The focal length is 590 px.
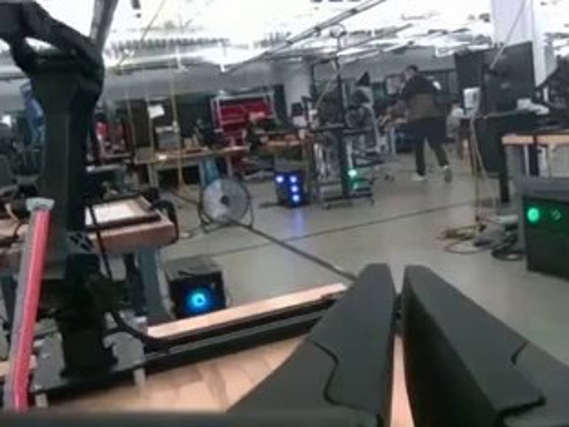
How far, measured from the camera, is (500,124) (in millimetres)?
3717

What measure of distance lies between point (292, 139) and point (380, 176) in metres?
0.890

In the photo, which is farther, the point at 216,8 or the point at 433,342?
the point at 216,8

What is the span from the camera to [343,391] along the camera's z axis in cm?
6.2

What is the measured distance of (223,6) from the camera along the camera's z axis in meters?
5.309

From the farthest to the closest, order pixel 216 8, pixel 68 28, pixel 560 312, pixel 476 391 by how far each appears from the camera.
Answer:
pixel 216 8 → pixel 560 312 → pixel 68 28 → pixel 476 391

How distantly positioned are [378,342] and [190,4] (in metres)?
5.581

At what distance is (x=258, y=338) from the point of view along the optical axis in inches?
31.85

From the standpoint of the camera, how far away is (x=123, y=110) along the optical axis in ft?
17.310

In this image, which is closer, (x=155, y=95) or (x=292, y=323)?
(x=292, y=323)

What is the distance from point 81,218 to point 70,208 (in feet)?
0.070

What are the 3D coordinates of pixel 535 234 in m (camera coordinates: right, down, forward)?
(1.483, 0.124, 3.348)

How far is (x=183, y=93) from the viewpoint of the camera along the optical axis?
17.609 feet

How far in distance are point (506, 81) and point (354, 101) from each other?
1900 mm

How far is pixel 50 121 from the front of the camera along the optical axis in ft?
2.342

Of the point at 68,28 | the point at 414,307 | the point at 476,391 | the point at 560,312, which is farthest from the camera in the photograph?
the point at 560,312

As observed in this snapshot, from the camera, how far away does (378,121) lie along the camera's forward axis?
17.888 feet

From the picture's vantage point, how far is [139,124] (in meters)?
5.297

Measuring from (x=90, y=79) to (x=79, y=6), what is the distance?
459.7 cm

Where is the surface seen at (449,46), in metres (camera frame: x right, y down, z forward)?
(1.512, -1.523, 5.208)

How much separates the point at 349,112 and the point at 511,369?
18.192 feet

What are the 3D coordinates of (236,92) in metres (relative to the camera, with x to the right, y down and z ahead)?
(-0.426, -1.112, 5.430)
